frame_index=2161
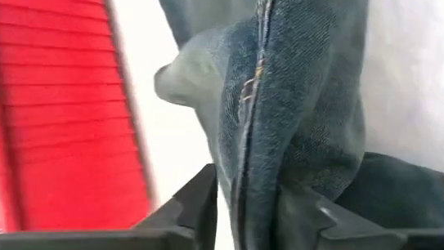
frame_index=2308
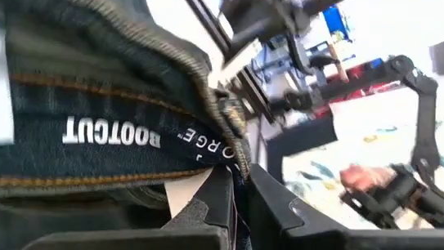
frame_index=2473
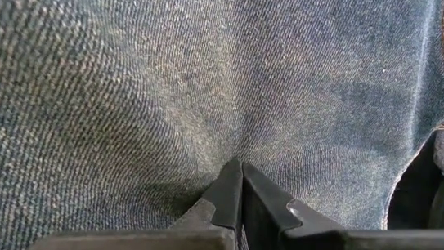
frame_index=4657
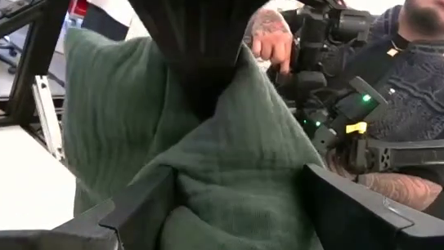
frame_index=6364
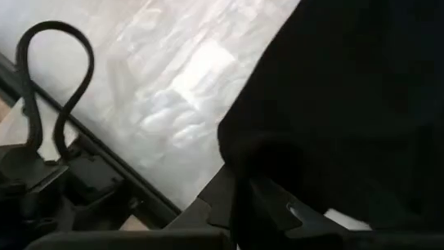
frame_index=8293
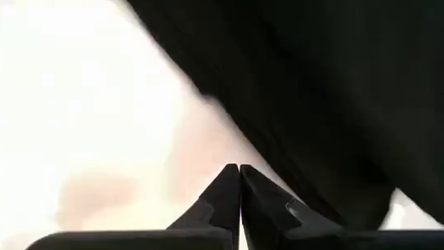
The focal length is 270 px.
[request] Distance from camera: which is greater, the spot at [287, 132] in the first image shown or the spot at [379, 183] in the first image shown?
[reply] The spot at [379, 183] in the first image shown is further away.
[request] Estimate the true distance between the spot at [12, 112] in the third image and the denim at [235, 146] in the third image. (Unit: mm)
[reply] Somewhere around 74 millimeters.
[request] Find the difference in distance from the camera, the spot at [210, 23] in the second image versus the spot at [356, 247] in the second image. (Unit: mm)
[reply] That's about 713 millimeters.
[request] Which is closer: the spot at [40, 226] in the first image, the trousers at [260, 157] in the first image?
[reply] The nearer one is the trousers at [260, 157] in the first image.
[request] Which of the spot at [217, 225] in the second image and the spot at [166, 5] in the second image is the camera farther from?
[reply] The spot at [166, 5] in the second image, I'd say.
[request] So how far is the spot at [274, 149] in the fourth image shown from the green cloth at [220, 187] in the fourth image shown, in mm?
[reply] It's about 23 millimeters.
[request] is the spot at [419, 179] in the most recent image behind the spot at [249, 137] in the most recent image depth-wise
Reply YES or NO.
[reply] YES
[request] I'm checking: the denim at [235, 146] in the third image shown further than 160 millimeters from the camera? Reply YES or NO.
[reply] NO
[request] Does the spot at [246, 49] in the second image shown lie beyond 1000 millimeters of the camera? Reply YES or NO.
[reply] NO
